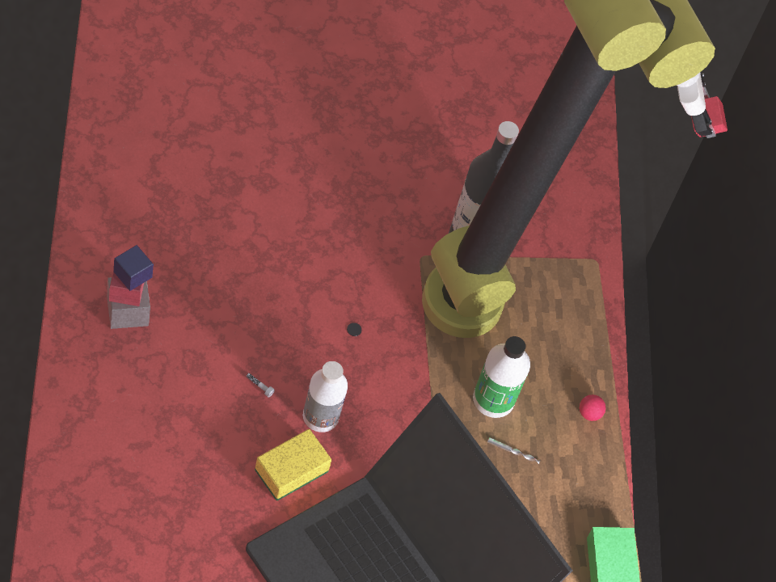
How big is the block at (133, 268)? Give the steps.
Physical size ~ 5.3 cm
Opposite edges: (123, 252), (143, 283)
Size in the image = sqrt((143 - 123)**2 + (283 - 252)**2) = 37 px
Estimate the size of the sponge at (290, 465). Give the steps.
Physical size ~ 9.9 cm
Opposite edges: (263, 481), (323, 447)
Size in the image = sqrt((323 - 263)**2 + (481 - 447)**2) = 69 px
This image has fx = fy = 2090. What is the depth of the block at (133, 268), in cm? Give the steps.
Depth = focal length * physical size / size in the image = 2090 * 5.3 / 37 = 299.4 cm
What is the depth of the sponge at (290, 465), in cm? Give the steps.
Depth = focal length * physical size / size in the image = 2090 * 9.9 / 69 = 299.9 cm
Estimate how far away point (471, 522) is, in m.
2.927
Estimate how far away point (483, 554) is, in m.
2.920
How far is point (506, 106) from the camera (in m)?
3.443
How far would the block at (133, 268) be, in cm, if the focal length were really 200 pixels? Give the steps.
Depth = focal length * physical size / size in the image = 200 * 5.3 / 37 = 28.6 cm
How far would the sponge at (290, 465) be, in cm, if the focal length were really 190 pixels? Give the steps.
Depth = focal length * physical size / size in the image = 190 * 9.9 / 69 = 27.3 cm
